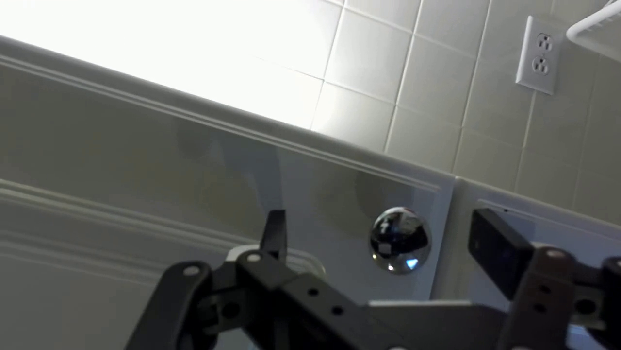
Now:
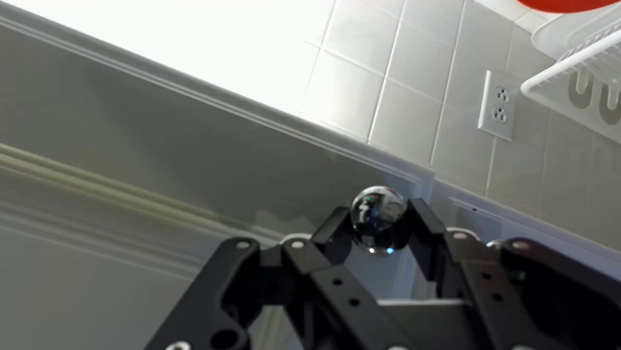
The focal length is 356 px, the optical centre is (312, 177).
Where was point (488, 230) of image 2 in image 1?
[520, 229]
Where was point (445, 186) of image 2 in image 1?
[475, 188]
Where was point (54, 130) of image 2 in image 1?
[84, 169]
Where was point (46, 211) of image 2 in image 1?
[88, 247]
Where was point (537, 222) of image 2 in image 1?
[574, 217]
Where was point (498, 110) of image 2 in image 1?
[540, 60]
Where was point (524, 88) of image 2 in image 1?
[570, 34]
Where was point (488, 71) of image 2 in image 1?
[529, 16]
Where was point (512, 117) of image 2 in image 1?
[555, 68]
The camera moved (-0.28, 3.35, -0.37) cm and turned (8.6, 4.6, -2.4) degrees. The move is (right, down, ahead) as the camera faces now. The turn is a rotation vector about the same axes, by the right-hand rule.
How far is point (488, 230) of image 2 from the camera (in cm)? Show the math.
Same point in image 1: (520, 229)
Lens distortion: small
With the camera's turn undone = (520, 229) rotated by (-8.6, -4.6, 2.4) degrees = (486, 290)
Parallax in y = 290 - 230 = 60 px
Pixels from centre = 290 - 177 = 113 px
Depth = (focal length * move down - pixels from centre * move ahead) / parallax = (356 * 3.35 - 113 * (-0.37)) / 60 = (1192.6 - (-41.81)) / 60 = 1234.41 / 60 = 20.6 cm
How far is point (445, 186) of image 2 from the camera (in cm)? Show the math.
Same point in image 1: (475, 188)
Lens distortion: small
With the camera's turn undone = (475, 188) rotated by (-8.6, -4.6, 2.4) degrees = (442, 247)
Parallax in y = 247 - 186 = 61 px
Pixels from centre = 247 - 177 = 70 px
Depth = (focal length * move down - pixels from centre * move ahead) / parallax = (356 * 3.35 - 70 * (-0.37)) / 61 = (1192.6 - (-25.9)) / 61 = 1218.5 / 61 = 20.0 cm
